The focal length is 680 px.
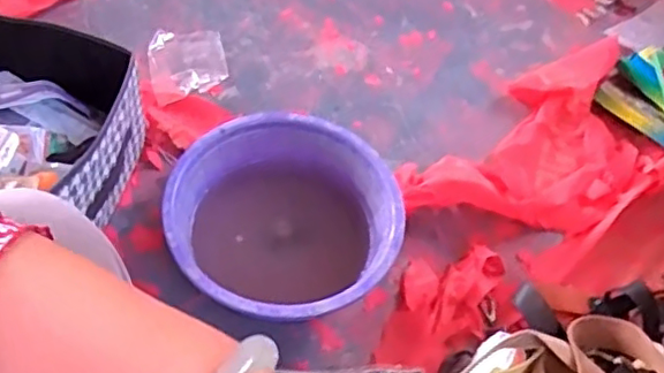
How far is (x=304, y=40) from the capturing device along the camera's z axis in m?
1.180

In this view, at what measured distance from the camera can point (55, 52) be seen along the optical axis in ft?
3.028

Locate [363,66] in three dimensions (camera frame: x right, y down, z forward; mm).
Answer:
(49, -202, 1151)

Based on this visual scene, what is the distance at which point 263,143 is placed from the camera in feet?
3.053

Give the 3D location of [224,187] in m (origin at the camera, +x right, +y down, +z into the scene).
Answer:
(-0.149, 0.001, 0.925)

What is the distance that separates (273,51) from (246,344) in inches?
37.02

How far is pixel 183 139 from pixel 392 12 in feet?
1.537

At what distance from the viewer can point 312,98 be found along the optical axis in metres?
1.108

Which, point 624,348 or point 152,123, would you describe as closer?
point 624,348

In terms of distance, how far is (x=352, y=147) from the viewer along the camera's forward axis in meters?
0.919

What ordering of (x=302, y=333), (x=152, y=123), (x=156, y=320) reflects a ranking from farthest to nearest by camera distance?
(x=152, y=123), (x=302, y=333), (x=156, y=320)

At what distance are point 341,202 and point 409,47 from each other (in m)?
0.393

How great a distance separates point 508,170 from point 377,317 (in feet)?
0.984

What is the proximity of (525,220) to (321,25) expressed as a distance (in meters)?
0.485

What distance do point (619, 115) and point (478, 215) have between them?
288mm

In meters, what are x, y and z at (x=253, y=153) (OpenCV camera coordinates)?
(-0.110, -0.045, 0.932)

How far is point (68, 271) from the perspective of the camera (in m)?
0.286

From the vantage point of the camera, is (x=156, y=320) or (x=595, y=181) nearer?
(x=156, y=320)

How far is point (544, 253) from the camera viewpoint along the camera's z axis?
98.1cm

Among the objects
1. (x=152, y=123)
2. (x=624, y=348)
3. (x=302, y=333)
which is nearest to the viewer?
(x=624, y=348)

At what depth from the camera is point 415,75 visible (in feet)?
3.800

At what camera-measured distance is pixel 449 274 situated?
0.929m
